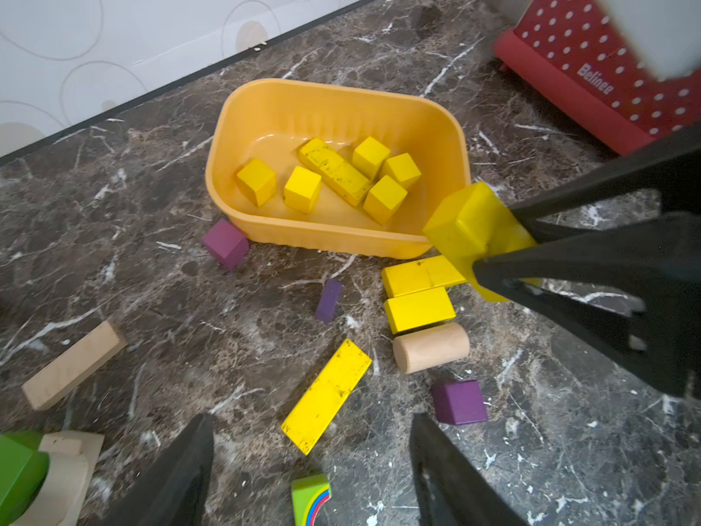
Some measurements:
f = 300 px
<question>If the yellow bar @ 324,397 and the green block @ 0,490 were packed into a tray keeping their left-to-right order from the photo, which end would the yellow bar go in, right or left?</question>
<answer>right</answer>
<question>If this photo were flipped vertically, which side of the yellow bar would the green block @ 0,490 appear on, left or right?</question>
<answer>left</answer>
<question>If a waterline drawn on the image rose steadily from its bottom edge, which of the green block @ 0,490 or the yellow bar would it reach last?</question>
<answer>the yellow bar</answer>
